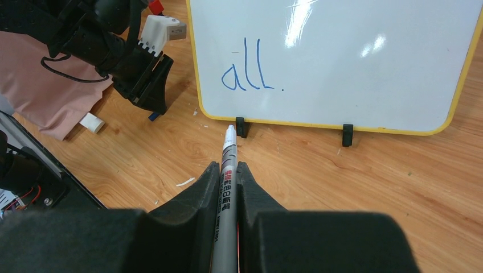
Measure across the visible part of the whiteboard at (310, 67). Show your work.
Physical size: about 34.2 cm
Edge pixels: (195, 67), (468, 67)
Size in pixels = 468 - 195 = 273 px
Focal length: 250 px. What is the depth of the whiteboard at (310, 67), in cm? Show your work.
Distance from the camera = focal length * physical size / size in pixels = 250 * 34.2 / 273 = 31.3 cm
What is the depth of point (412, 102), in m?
0.30
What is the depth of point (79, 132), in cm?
52.4
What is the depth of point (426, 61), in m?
0.28
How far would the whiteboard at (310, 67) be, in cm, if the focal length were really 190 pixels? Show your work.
Distance from the camera = focal length * physical size / size in pixels = 190 * 34.2 / 273 = 23.8 cm
